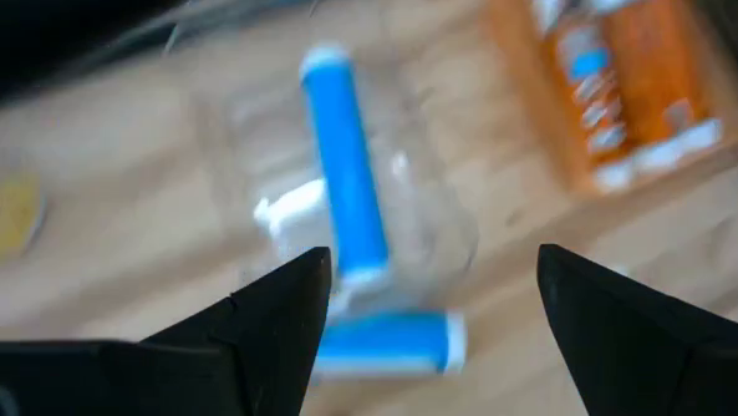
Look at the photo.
Query: Q: in the gripper's own frame, how should the end effector translate to align with the blue tube located at column 327, row 71? Roughly is fine.
Result: left 8 centimeters, up 4 centimeters
Query: By how much should the gripper move forward to bring its tips level with the blue tube located at column 327, row 71? Roughly is fine.
Result: 29 centimeters
